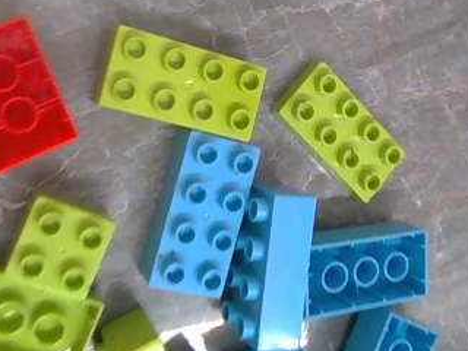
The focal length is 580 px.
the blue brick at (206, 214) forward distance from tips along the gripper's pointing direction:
0.118 m
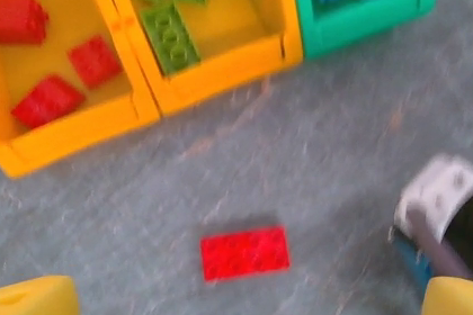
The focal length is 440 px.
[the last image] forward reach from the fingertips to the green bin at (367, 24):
0.290 m
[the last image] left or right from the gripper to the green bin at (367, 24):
right
